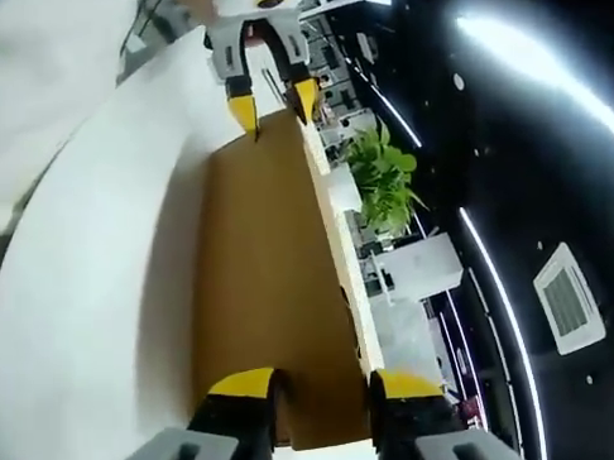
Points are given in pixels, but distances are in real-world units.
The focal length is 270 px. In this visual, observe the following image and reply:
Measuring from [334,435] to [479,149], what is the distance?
12.129 ft

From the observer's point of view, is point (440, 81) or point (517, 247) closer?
point (517, 247)

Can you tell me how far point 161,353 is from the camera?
0.135 meters

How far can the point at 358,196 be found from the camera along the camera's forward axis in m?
0.814

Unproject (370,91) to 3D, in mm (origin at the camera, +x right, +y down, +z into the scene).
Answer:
(1399, -3154, 5307)

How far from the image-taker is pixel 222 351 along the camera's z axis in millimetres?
146

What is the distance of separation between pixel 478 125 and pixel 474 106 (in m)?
0.249

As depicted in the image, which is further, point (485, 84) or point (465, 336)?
point (465, 336)

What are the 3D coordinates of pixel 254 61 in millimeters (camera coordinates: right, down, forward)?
(-166, -531, 700)

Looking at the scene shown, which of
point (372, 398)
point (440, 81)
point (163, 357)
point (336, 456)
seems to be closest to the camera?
point (372, 398)

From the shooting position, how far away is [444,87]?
116.96 inches

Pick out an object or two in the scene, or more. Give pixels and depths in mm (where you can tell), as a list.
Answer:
- lid (258, 273): 162 mm
- square vent (566, 298)
- green plant (384, 178): 775 mm

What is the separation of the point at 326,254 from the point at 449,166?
4.544m

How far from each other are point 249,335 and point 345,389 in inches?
2.55

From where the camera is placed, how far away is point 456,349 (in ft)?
16.036

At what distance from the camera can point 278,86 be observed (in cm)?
87.6

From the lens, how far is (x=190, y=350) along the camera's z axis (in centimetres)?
15.8

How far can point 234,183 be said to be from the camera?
8.97 inches
